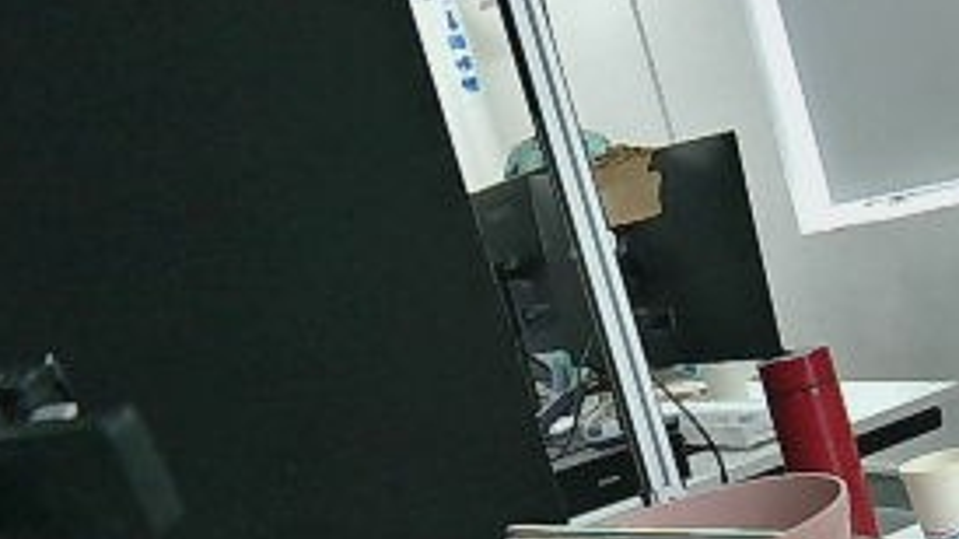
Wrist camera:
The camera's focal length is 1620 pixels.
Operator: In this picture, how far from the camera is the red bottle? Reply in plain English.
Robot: Around 138.2 centimeters.
